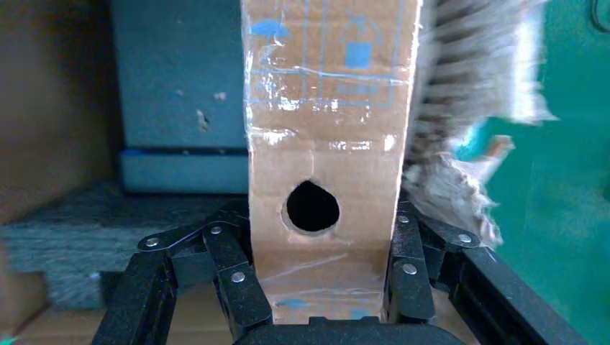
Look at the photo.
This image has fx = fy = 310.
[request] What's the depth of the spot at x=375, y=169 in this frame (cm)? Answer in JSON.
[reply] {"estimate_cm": 9.8}
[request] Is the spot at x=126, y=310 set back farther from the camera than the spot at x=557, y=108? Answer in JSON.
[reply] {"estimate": false}
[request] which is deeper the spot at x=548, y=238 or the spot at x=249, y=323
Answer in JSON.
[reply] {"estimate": "spot at x=548, y=238"}
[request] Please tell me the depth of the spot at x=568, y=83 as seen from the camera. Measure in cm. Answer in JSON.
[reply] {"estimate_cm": 26.2}
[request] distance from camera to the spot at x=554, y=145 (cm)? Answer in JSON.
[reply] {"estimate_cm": 27.9}
